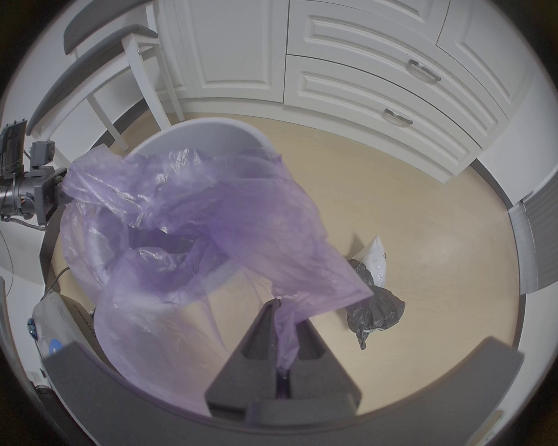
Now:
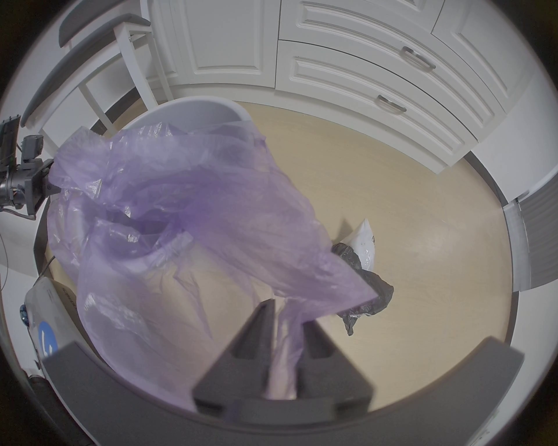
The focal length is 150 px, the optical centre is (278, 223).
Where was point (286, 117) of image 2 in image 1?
[294, 131]
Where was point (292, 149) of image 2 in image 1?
[302, 165]
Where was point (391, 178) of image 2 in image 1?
[399, 191]
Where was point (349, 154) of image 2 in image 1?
[358, 168]
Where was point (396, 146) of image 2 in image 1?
[403, 158]
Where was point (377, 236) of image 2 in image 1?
[387, 250]
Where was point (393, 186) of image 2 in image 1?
[401, 199]
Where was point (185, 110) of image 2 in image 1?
[202, 131]
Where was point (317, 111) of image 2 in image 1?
[325, 125]
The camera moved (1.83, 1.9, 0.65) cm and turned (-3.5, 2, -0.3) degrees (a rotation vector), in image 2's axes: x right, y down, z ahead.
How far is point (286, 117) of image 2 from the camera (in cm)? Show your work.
Same point in image 1: (294, 131)
Lens distortion: too large to triangulate
Depth by eye ≈ 49.7 cm
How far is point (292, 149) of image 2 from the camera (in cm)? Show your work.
Same point in image 1: (302, 165)
Lens distortion: small
Corrected for the turn = (302, 165) rotated by (3.5, -2, 0.3) degrees = (298, 155)
Disparity in x = 298 - 292 = 6 px, too small to triangulate
Depth by eye ≈ 43.6 cm
